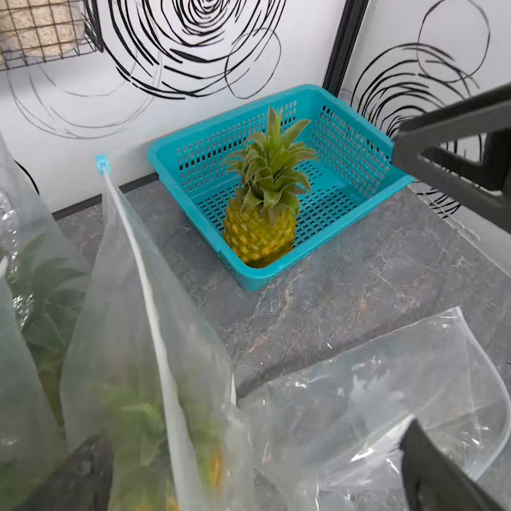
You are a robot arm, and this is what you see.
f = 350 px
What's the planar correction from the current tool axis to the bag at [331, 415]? You'd move 3.8 inches to the right and 10.9 inches down.
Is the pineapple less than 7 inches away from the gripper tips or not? no
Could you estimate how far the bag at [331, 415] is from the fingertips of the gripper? The gap is 14.9 inches.
